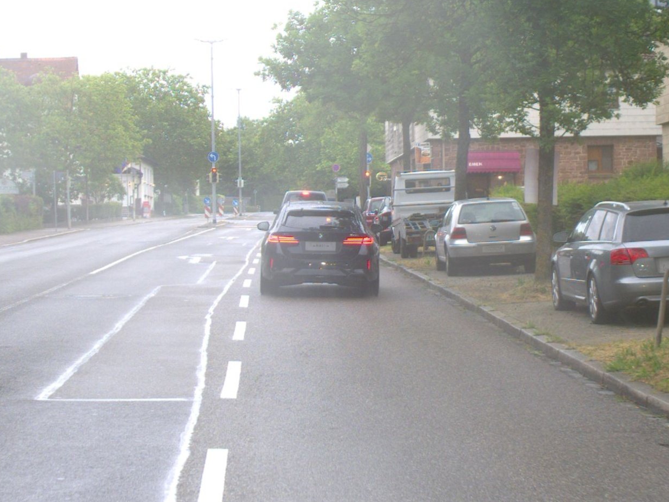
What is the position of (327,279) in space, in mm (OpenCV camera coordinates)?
(-106, 446, 28621)

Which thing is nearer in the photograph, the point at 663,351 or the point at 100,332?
the point at 663,351

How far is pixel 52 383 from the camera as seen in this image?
15.3 meters

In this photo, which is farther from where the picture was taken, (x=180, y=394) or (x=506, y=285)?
(x=506, y=285)

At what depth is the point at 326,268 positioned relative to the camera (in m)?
28.6

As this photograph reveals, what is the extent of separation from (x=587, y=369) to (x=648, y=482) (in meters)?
6.79

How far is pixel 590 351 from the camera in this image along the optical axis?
18183 millimetres

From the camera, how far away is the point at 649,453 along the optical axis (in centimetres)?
1166

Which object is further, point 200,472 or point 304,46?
point 304,46

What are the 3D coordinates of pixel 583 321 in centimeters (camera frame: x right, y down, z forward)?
(297, 83, 2216)

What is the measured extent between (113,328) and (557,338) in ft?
17.0

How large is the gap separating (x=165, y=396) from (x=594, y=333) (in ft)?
23.7

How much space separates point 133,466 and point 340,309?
1467 cm

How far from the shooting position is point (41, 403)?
13.7 m

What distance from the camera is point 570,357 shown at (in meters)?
18.7

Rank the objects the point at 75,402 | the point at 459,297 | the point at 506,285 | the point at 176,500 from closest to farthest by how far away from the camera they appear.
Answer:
the point at 176,500 → the point at 75,402 → the point at 459,297 → the point at 506,285

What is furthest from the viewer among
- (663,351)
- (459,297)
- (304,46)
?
(304,46)

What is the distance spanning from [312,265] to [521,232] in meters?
7.28

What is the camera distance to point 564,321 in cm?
2220

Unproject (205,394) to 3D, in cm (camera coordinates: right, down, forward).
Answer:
(-101, 112, 1450)

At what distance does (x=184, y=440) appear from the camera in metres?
11.6

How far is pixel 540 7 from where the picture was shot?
27.8 metres

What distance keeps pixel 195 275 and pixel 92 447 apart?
56.7 ft
